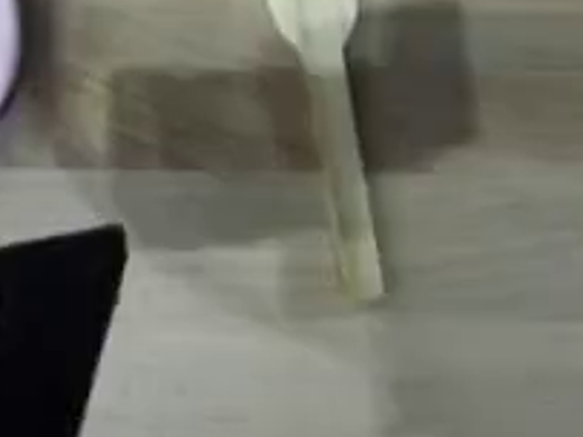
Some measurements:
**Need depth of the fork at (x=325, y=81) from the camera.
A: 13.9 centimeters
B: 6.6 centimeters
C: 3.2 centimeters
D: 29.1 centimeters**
D: 29.1 centimeters

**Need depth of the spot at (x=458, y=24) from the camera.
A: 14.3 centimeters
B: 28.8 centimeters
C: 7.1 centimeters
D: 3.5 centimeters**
B: 28.8 centimeters

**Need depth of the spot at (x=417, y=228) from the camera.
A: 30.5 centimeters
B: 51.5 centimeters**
A: 30.5 centimeters

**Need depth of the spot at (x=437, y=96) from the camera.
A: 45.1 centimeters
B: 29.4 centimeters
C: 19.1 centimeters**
B: 29.4 centimeters

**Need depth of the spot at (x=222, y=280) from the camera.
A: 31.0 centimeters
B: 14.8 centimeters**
A: 31.0 centimeters

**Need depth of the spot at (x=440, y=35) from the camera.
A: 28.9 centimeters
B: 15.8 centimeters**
A: 28.9 centimeters

